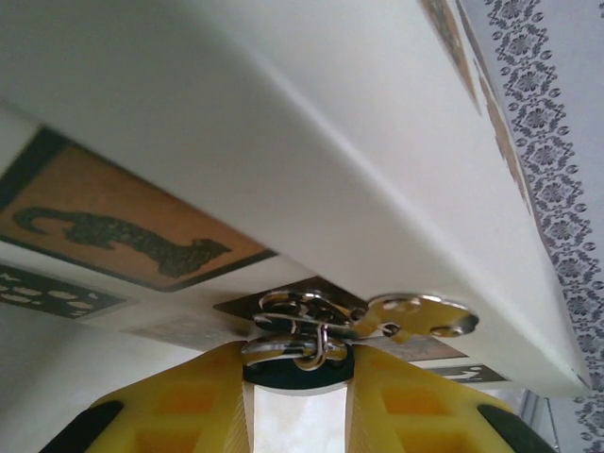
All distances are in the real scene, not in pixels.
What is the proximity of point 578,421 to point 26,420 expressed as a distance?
2.490ft

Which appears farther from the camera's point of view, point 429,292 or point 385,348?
point 385,348

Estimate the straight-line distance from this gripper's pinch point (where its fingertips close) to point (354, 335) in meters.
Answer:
0.021

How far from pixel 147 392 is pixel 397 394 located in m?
0.047

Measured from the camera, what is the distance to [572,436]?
23.29 inches

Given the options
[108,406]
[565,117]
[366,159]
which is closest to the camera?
[366,159]

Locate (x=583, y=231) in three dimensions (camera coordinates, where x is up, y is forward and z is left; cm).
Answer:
(-0.3, 55.4, -43.5)

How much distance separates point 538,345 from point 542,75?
0.656m

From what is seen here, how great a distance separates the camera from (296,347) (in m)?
0.077

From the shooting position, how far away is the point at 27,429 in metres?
0.092

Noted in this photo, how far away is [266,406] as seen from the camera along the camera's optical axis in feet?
0.498

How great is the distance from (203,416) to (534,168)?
669 mm

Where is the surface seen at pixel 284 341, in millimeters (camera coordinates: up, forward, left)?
(-23, 78, 2)

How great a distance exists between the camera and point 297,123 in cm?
3.1

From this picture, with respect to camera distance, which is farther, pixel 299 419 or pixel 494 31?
pixel 494 31

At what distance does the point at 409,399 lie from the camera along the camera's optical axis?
0.072 metres

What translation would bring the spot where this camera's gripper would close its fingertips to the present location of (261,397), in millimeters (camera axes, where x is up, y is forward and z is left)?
(-34, 57, 15)

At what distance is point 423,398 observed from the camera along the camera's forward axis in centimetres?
7.2

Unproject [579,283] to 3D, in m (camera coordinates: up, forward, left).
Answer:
(-0.083, 0.564, -0.436)

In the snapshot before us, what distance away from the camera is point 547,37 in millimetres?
558

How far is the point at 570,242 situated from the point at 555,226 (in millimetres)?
32

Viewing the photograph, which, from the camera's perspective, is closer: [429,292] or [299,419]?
[429,292]

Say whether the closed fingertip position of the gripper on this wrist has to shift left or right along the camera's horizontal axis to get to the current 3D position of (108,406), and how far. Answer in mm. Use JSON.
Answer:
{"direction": "left", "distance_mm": 33}

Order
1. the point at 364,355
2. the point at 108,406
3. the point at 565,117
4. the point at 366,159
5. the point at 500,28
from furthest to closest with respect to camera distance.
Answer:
1. the point at 500,28
2. the point at 565,117
3. the point at 364,355
4. the point at 108,406
5. the point at 366,159

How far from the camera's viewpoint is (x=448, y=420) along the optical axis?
6.0 cm

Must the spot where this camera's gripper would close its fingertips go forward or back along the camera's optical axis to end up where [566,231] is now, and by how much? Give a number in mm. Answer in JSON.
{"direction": "forward", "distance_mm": 473}
